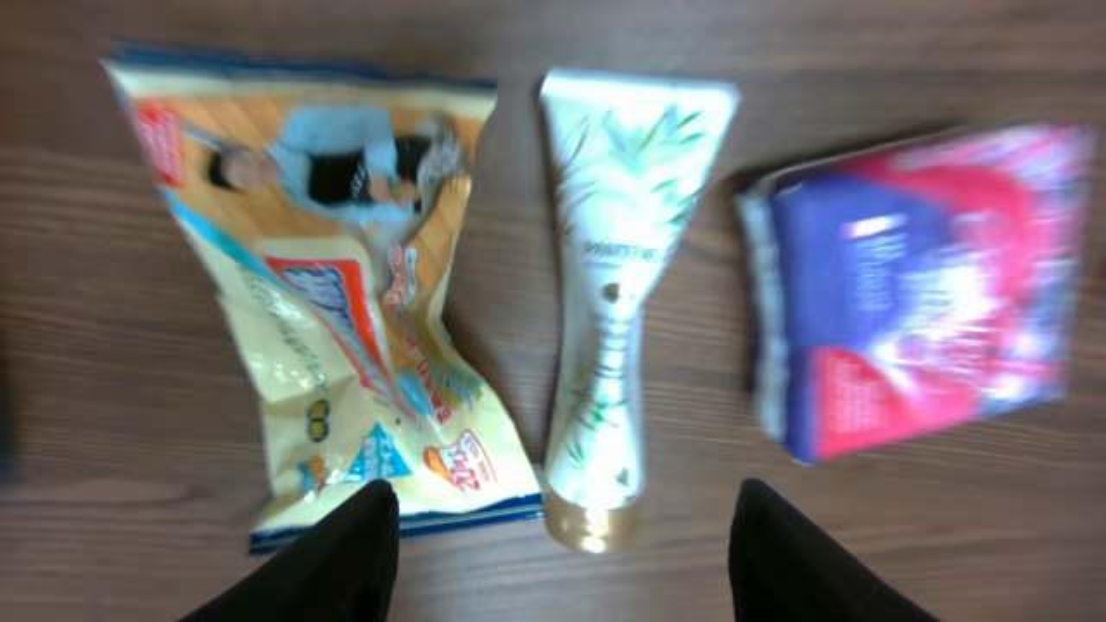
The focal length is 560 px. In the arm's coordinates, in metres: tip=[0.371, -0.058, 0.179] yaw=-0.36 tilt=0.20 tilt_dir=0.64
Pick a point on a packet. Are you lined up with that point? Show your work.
Packet: pixel (916, 232)
Spot straight below the gripper: (512, 272)
Offset right in the picture ≈ 0.155 m
Offset up in the picture ≈ 0.028 m
Picture right, in the arm's axes = (cos(yaw), sin(yaw)) = (cos(-0.36), sin(-0.36)) = (0.936, -0.352)
Picture up, in the arm's axes = (-sin(yaw), cos(yaw)) = (0.352, 0.936)
Move = offset right × picture right + offset up × picture up = 0.155 × (0.936, -0.352) + 0.028 × (0.352, 0.936) = (0.155, -0.028) m
New position = tip + move = (0.371, -0.058) + (0.155, -0.028) = (0.526, -0.086) m
Distance to move = √(0.155² + (-0.028)²) = 0.158 m
Lined up (within 0.02 m)? 0.158 ≥ 0.02, so no
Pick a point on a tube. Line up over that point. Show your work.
Tube: pixel (635, 126)
Spot straight below the gripper: (512, 272)
Offset right in the picture ≈ 0.049 m
Offset up in the picture ≈ 0.066 m
Picture right, in the arm's axes = (cos(yaw), sin(yaw)) = (cos(-0.36), sin(-0.36)) = (0.936, -0.352)
Picture up, in the arm's axes = (-sin(yaw), cos(yaw)) = (0.352, 0.936)
Move = offset right × picture right + offset up × picture up = 0.049 × (0.936, -0.352) + 0.066 × (0.352, 0.936) = (0.069, 0.045) m
New position = tip + move = (0.371, -0.058) + (0.069, 0.045) = (0.440, -0.013) m
Distance to move = √(0.069² + 0.045²) = 0.082 m
Lined up before the move (within 0.02 m)? 0.082 ≥ 0.02, so no
